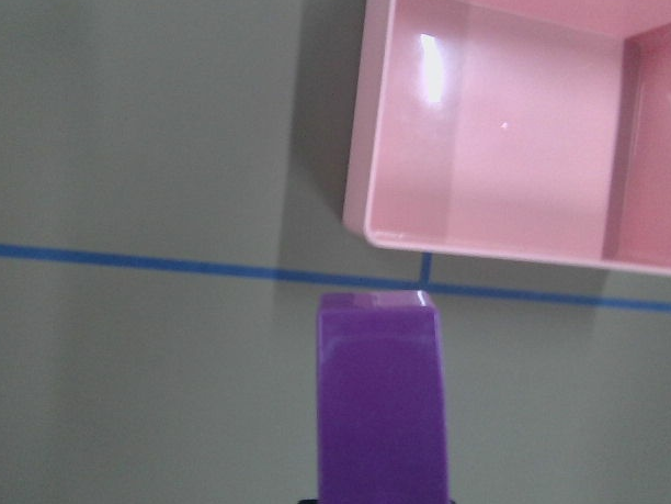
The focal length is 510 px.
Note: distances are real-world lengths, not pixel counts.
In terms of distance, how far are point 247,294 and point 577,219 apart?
1.126 ft

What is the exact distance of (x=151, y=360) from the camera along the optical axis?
433 millimetres

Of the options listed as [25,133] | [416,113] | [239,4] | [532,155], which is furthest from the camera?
[532,155]

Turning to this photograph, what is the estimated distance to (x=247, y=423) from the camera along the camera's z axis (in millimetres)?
454

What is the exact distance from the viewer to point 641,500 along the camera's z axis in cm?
56.5

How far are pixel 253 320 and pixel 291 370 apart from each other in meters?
0.058

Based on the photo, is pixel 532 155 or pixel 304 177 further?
pixel 532 155

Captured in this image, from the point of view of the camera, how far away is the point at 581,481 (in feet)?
1.784

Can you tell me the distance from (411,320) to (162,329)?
1.139ft

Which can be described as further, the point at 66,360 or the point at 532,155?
the point at 532,155

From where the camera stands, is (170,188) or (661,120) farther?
(661,120)

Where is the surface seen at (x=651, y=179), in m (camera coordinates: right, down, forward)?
(0.317, -0.073, 0.507)

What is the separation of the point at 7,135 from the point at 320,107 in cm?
25.2

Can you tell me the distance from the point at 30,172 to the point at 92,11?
0.138 meters

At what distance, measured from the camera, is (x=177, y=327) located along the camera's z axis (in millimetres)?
436

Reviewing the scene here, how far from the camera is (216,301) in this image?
0.443m

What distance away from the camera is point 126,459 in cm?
43.2

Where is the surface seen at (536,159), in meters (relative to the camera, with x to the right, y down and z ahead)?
(0.201, -0.092, 0.509)

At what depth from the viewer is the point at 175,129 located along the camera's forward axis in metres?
0.429

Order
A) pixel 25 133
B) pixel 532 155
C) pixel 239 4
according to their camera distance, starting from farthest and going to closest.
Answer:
1. pixel 532 155
2. pixel 239 4
3. pixel 25 133

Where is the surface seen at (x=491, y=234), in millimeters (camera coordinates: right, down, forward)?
(154, -17, 502)

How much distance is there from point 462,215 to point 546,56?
0.595 feet

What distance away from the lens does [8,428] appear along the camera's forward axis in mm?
409
